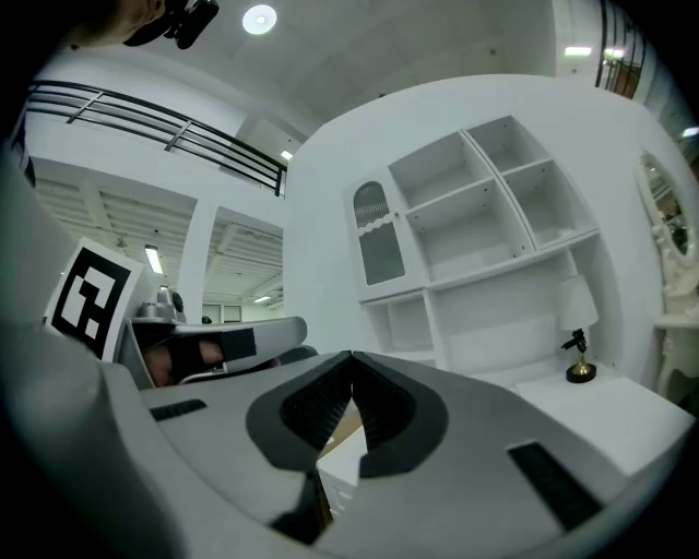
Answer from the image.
Pick the nearer of point x=489, y=228 and point x=368, y=143. Use a full sentence. Comparing point x=489, y=228 and point x=368, y=143, the smaller distance from the camera belongs to point x=489, y=228.
Need depth of point x=260, y=200 from the camera. I need it in mm. No need to be exact. Use a full sentence. In this image, the depth of point x=260, y=200 is roughly 1847 millimeters.
what is distance of point x=386, y=222 to the camera
I need it in mm. No need to be exact. Use a full sentence. Point x=386, y=222 lies at roughly 697 millimeters from the camera.
Quick one: point x=488, y=224 or point x=335, y=156, which is farther out from the camera? Use a full sentence. Between point x=335, y=156 and point x=488, y=224, the more distant from the lens is point x=335, y=156.
